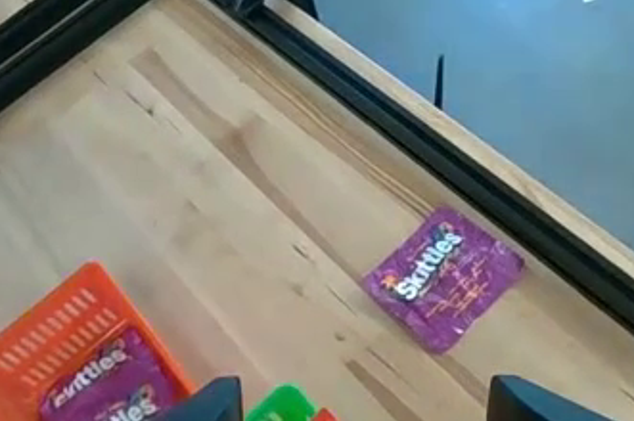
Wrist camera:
Does the purple candy packet at 104,400 come before or after the image centre in a right-to-left scan?
Answer: After
Within the frame, could more equal-width items be lined up side by side to the right of the orange bucket at 83,314 than to its left?
Answer: Yes
